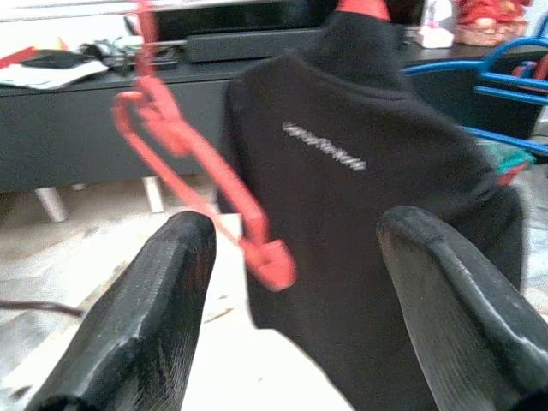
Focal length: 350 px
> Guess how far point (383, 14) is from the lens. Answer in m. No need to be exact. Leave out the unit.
0.27
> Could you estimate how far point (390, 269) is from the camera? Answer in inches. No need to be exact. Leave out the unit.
4
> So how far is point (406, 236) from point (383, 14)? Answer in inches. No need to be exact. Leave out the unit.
10
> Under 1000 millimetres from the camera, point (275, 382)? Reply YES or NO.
YES
